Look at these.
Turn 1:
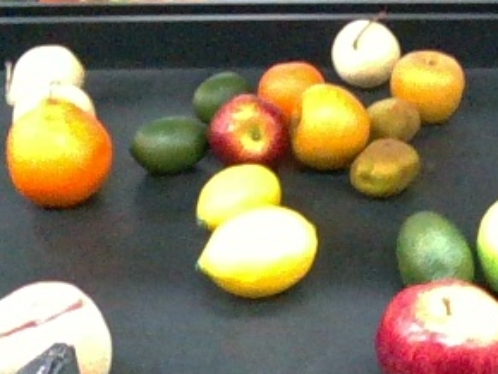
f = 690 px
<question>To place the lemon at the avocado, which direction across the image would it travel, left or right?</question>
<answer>right</answer>
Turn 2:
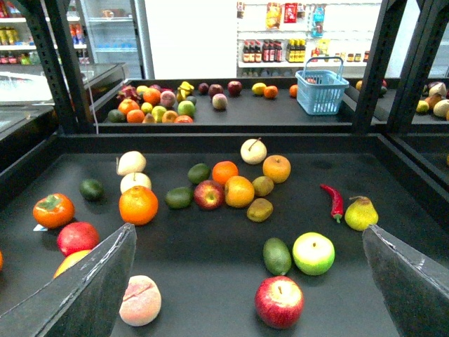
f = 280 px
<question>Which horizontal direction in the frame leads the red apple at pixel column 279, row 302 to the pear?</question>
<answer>right</answer>
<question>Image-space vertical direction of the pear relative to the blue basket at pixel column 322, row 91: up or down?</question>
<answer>down</answer>
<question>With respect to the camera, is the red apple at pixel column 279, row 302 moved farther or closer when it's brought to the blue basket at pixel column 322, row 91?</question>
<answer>farther</answer>
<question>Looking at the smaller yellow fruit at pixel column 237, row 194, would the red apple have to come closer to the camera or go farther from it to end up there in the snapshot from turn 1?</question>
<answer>farther</answer>
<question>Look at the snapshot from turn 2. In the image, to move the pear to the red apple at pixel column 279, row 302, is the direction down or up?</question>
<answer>down</answer>
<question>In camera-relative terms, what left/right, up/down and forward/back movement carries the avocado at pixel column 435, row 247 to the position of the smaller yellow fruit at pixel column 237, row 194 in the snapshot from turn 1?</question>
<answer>15.6 centimeters to the left, 4.3 centimeters up, 7.3 centimeters forward</answer>
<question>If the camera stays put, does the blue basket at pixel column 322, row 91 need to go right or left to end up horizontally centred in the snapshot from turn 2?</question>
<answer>left</answer>
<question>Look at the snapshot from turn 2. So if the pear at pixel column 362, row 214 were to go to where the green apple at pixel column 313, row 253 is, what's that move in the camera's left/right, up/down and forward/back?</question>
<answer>15.6 centimeters to the left, 6.0 centimeters down, 11.6 centimeters back</answer>
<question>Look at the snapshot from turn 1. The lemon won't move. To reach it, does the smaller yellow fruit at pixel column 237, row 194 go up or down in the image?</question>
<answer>down</answer>
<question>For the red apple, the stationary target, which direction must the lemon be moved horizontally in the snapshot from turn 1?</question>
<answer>right</answer>
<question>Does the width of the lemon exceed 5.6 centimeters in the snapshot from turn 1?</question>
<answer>yep</answer>
